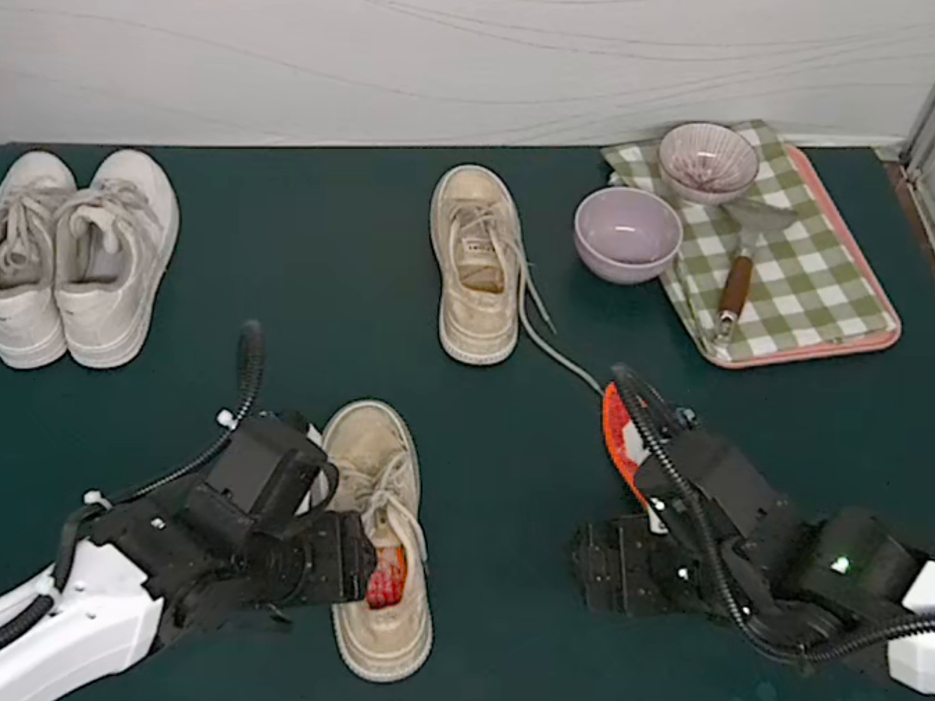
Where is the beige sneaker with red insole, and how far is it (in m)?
(474, 210), 1.079 m
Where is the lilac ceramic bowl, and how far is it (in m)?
(624, 234), 1.125 m
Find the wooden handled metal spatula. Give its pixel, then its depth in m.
(756, 224), 1.136 m
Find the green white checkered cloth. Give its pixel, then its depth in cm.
(785, 292), 110.2 cm
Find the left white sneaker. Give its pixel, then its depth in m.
(17, 264), 1.040 m
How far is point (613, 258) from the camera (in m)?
1.070
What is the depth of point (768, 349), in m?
1.053
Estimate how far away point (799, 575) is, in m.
0.591
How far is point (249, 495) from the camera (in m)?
0.652
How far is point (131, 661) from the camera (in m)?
0.577
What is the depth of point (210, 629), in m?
0.631
